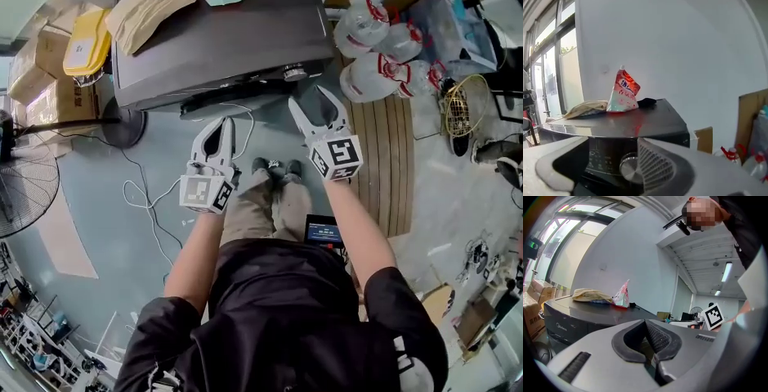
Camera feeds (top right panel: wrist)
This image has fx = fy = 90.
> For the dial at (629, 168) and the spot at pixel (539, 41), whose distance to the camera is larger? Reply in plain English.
Comparing the spot at pixel (539, 41) and the dial at (629, 168), the more distant object is the spot at pixel (539, 41).
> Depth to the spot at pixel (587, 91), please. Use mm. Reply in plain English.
The range from the camera to the spot at pixel (587, 91) is 983 millimeters.
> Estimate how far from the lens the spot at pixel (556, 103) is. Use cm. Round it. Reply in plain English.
The camera sees the spot at pixel (556, 103) at a depth of 146 centimeters.
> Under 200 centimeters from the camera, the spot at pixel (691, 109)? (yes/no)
yes
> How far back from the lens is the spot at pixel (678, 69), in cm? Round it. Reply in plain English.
From where the picture was taken, the spot at pixel (678, 69) is about 88 centimeters away.
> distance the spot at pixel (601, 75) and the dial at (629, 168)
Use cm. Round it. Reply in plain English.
The distance separating the spot at pixel (601, 75) and the dial at (629, 168) is roughly 100 centimeters.
